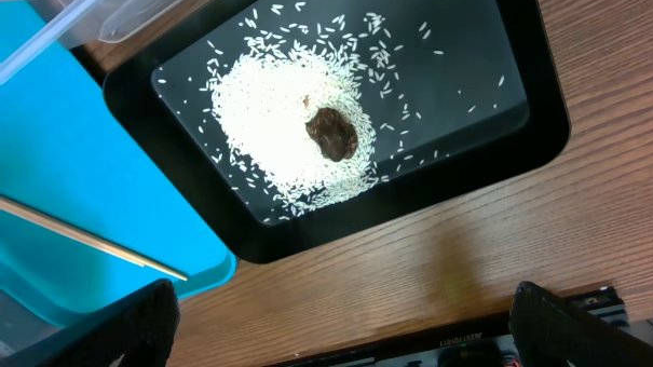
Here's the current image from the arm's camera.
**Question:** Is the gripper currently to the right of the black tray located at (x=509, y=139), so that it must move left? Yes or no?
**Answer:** No

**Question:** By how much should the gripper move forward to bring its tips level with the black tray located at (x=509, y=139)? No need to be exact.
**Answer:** 174 mm

